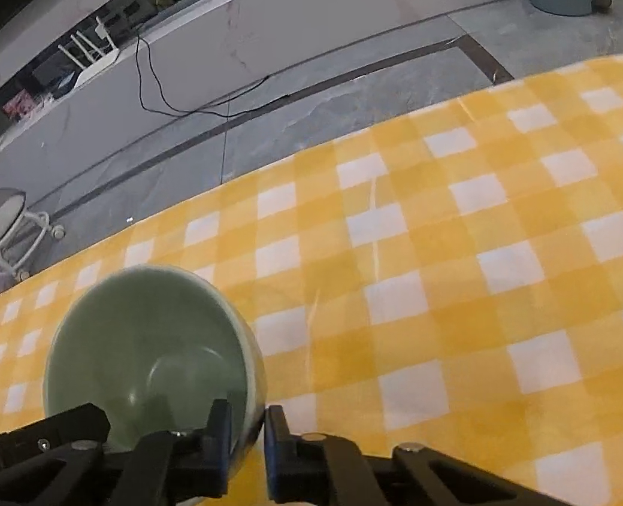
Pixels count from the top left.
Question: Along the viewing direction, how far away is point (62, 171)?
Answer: 1542mm

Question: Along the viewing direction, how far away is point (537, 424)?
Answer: 167mm

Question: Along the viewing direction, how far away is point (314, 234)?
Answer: 286mm

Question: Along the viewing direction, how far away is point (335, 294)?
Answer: 249mm

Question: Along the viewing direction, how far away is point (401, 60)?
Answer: 1154mm

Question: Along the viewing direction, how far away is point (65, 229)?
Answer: 1347mm

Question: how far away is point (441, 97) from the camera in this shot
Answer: 984mm

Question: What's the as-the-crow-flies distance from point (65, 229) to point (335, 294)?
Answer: 1381mm

